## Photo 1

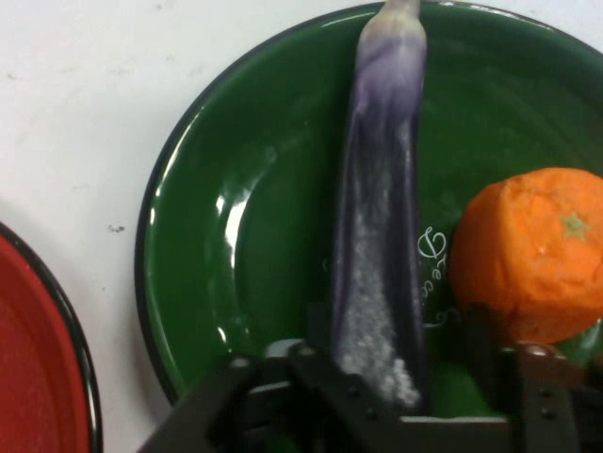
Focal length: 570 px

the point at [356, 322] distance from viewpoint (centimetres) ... 18.6
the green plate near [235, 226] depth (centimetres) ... 24.8
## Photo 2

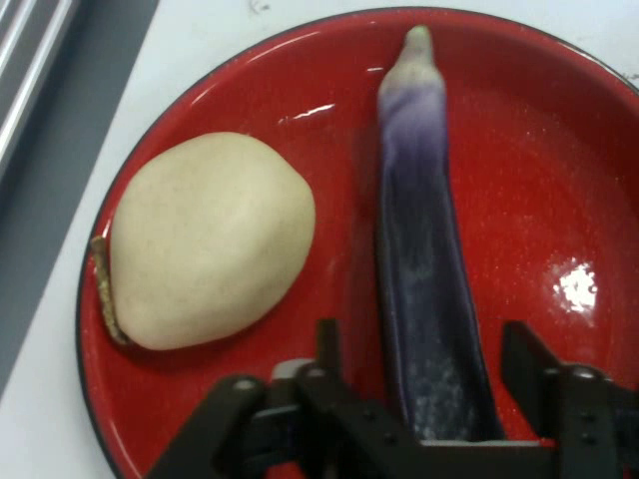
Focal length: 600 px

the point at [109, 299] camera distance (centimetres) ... 22.7
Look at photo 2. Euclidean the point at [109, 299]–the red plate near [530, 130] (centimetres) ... 18.7
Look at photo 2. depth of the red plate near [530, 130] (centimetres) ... 26.4
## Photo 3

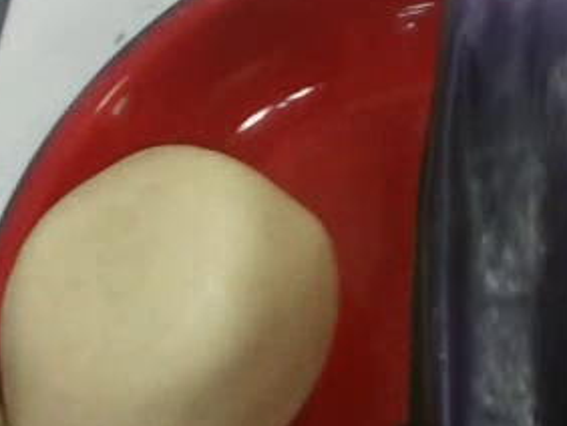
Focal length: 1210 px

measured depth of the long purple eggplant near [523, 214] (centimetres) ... 18.3
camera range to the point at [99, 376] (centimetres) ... 25.3
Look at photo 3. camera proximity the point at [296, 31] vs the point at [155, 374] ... point at [155, 374]
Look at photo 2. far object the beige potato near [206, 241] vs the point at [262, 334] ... point at [262, 334]
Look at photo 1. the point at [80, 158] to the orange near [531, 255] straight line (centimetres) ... 20.3
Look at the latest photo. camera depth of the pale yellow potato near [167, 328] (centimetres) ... 25.2
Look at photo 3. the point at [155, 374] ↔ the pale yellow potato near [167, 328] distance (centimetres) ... 1.0
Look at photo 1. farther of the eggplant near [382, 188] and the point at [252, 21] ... point at [252, 21]
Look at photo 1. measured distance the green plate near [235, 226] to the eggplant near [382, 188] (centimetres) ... 7.3
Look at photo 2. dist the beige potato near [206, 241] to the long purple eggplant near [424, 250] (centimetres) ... 8.0
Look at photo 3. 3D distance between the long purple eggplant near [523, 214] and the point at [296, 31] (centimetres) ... 15.4
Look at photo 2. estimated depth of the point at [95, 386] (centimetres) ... 22.7
